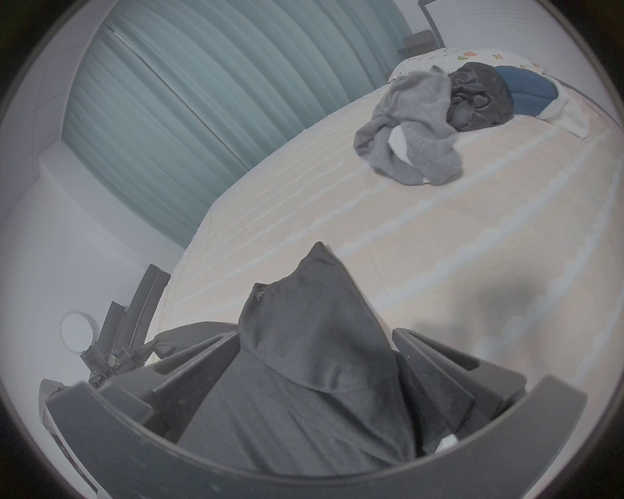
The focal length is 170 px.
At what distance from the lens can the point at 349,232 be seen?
0.217 meters

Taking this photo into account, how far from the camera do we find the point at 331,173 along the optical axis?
0.337m

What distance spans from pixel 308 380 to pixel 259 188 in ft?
2.069

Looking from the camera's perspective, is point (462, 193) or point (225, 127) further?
point (225, 127)

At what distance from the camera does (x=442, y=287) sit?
0.120 meters

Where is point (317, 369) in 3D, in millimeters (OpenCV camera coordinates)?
(5, 102, 127)

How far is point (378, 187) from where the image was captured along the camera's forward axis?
0.757ft

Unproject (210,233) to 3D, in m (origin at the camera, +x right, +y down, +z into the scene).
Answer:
(-0.465, -0.076, 0.703)

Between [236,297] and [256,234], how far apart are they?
0.154 meters

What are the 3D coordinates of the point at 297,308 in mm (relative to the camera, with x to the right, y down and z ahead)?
(-16, 65, 184)

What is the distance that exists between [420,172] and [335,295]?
185mm

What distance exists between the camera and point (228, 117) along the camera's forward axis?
39.60 inches

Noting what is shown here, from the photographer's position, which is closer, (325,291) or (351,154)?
(325,291)

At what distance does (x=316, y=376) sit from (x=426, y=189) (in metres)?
0.239

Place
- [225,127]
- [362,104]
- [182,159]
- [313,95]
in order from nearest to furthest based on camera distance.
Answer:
1. [362,104]
2. [313,95]
3. [225,127]
4. [182,159]

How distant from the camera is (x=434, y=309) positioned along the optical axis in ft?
0.379

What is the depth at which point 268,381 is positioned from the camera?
139 mm

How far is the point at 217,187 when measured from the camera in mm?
1471

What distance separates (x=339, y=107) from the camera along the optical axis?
0.995 meters

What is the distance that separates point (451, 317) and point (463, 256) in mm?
56

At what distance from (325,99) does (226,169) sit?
3.311ft

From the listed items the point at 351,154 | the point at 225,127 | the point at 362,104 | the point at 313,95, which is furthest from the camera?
the point at 225,127

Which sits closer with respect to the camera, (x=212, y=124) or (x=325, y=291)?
(x=325, y=291)
